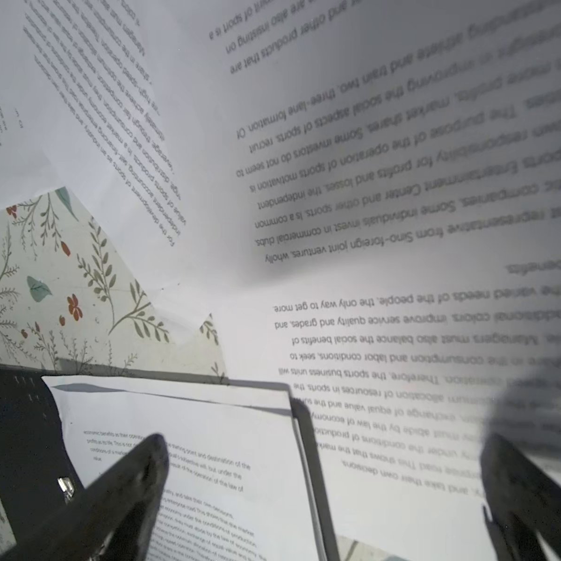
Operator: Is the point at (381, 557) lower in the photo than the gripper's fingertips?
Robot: yes
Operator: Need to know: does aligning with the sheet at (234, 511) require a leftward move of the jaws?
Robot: yes
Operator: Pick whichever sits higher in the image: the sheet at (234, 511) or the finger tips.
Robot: the finger tips
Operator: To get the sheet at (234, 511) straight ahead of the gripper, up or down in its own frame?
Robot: down
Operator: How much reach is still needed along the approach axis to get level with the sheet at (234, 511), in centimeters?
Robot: 3.6 centimeters
